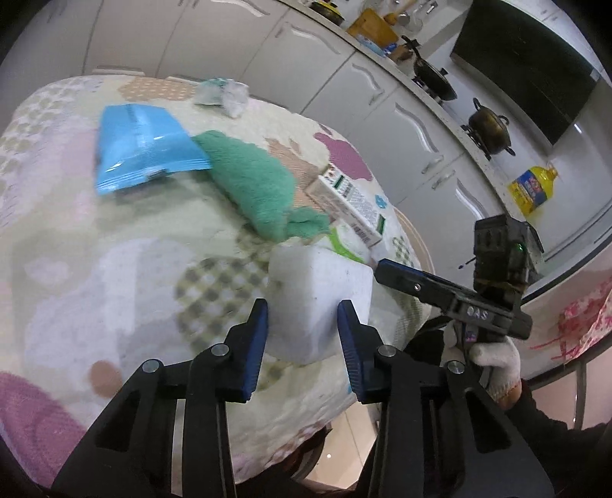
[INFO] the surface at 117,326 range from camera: 0.10m
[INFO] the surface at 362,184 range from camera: 0.38m
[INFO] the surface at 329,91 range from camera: 1.14m
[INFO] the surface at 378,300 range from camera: 0.25m
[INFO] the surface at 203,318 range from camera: 0.14m
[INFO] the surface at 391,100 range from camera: 0.84m
